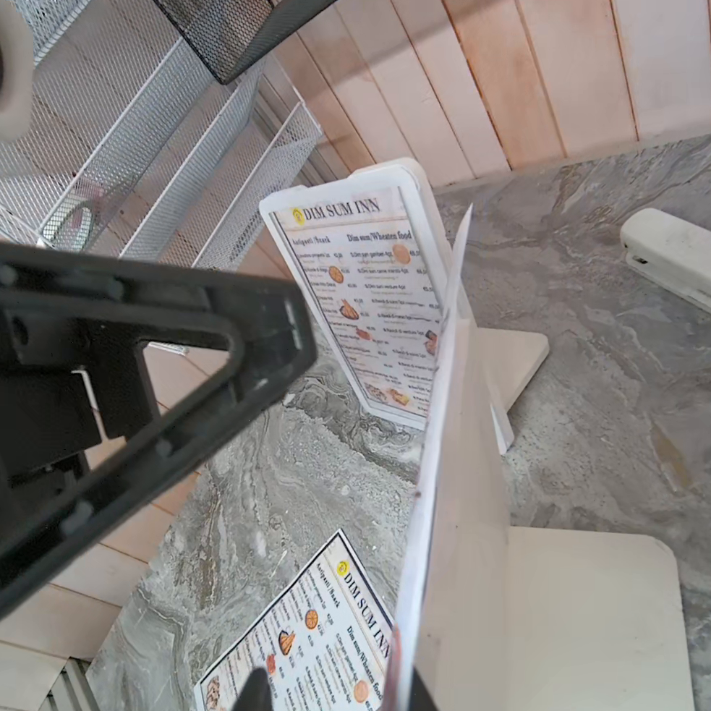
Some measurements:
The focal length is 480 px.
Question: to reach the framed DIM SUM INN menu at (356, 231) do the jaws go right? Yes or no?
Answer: Yes

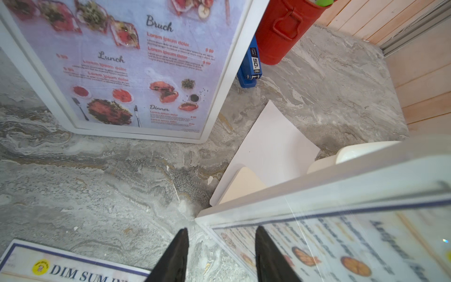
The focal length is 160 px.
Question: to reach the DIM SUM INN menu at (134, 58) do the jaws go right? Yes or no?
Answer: No

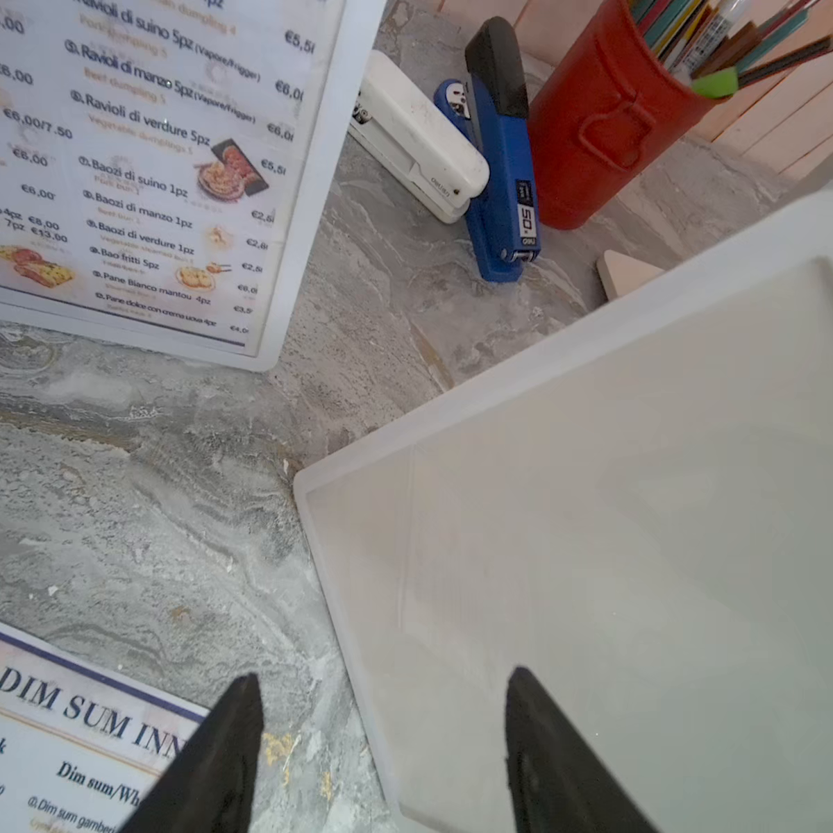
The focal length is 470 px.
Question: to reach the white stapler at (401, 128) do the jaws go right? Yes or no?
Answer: Yes

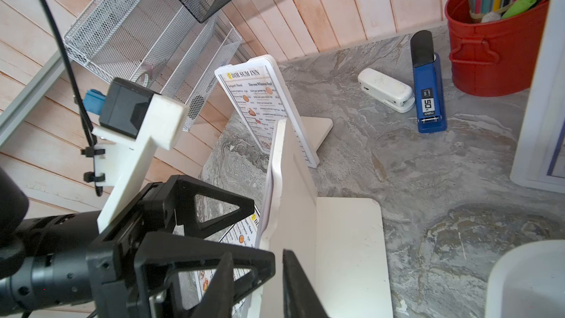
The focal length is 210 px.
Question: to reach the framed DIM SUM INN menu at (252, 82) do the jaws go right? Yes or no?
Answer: No

